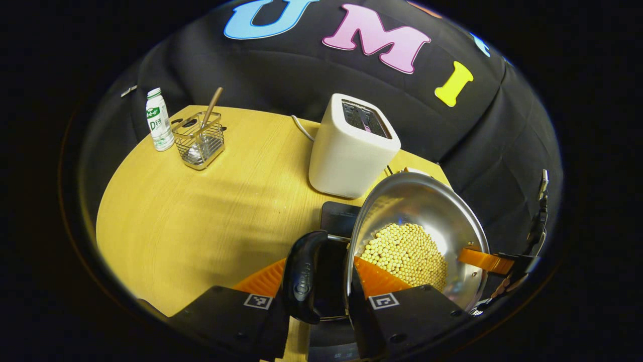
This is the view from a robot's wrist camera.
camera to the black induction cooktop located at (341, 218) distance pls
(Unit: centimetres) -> Depth: 24.0 centimetres.
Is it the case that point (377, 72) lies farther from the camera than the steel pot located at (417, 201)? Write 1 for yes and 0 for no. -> 1
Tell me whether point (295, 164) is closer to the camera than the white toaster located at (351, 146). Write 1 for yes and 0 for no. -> 0
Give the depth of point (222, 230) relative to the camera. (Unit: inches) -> Estimated at 8.7 inches.
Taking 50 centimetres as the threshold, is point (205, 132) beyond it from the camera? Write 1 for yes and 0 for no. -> 0
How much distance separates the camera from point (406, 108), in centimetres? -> 52.9 centimetres from the camera.
